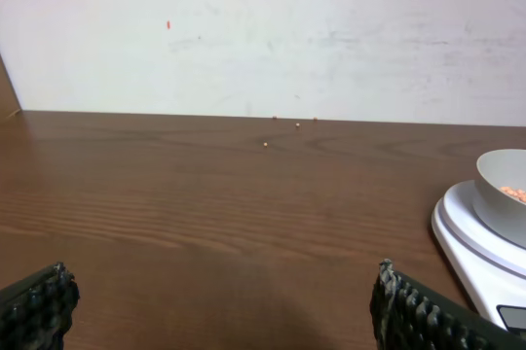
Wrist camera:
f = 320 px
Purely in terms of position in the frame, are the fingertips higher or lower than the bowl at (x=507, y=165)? In the frame, the fingertips appear lower than the bowl at (x=507, y=165).
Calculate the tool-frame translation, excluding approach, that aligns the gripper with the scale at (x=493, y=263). Go 22.7 cm right and 11.2 cm down.
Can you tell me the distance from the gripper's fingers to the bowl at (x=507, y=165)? Roughly 36.3 cm.
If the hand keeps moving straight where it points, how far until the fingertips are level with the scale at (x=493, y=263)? Approximately 13.6 cm.
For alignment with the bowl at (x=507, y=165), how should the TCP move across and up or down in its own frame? You'd move 28.4 cm right and 5.8 cm down.
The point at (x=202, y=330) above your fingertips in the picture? No.
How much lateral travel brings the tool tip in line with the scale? Roughly 22.7 cm right.
